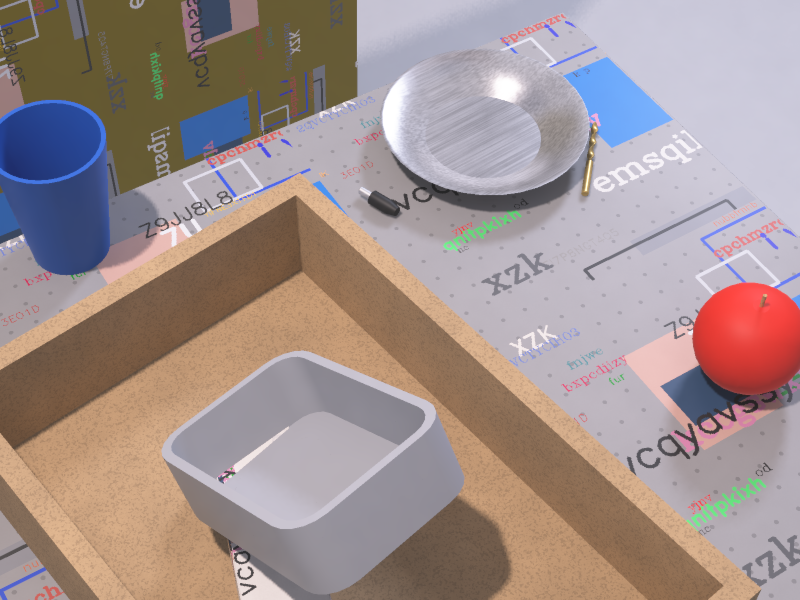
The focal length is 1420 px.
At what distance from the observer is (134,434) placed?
0.858 meters

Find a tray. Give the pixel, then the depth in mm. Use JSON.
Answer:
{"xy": [316, 468], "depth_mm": 774}

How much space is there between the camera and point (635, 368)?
90.0cm

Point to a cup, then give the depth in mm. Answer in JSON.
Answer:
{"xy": [64, 204], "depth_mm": 876}

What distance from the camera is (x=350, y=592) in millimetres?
795

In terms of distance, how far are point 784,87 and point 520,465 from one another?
1444mm

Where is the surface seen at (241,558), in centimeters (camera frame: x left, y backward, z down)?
(8.6, -76.5, 14.0)

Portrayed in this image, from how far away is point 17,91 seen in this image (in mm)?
1312

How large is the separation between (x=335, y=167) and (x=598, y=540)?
344 mm

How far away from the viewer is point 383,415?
756mm

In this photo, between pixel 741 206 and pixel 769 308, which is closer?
pixel 769 308

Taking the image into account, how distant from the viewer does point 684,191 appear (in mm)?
998

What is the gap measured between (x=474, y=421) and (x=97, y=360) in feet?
0.754

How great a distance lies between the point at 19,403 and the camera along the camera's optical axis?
2.718ft

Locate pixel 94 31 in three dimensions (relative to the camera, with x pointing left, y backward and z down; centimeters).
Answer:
(28.3, -131.4, -24.9)

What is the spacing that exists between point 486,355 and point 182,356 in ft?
0.673

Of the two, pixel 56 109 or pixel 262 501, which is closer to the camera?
pixel 262 501

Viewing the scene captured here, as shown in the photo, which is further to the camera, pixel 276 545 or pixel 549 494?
pixel 549 494

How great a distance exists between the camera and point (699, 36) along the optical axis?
219.1cm
